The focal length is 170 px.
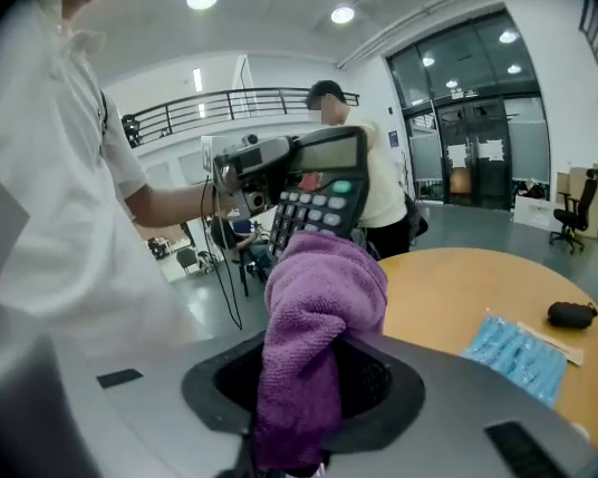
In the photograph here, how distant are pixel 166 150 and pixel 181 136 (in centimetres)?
40.1

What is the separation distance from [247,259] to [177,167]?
104.74 inches

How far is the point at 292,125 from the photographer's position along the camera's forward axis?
11.495 feet

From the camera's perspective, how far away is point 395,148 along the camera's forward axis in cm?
379.7

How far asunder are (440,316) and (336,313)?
47.3cm

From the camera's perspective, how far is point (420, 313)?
1.243ft

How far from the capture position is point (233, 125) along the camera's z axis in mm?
2984

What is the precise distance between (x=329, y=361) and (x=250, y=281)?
7.243ft

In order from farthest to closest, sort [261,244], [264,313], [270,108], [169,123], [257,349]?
1. [270,108]
2. [169,123]
3. [261,244]
4. [264,313]
5. [257,349]

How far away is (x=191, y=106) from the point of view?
2.68m

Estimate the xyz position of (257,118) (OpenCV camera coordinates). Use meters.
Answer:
(-0.908, -2.563, 3.124)

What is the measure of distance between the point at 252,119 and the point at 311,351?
4.10 metres

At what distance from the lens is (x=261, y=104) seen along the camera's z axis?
128.77 inches

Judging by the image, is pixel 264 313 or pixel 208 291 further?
pixel 208 291

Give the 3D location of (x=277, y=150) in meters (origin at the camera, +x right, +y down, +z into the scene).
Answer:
(-0.025, -0.100, 0.180)

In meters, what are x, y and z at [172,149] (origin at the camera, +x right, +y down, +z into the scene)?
(-2.503, -1.762, 2.686)

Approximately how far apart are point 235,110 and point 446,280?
14.548 feet

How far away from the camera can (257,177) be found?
0.23 m

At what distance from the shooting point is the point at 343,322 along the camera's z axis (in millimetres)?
79

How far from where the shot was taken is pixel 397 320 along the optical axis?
38.7 centimetres

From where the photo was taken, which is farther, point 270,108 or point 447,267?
point 270,108

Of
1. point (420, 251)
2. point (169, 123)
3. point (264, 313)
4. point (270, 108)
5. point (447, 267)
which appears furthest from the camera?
point (270, 108)

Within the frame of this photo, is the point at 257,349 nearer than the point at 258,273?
Yes
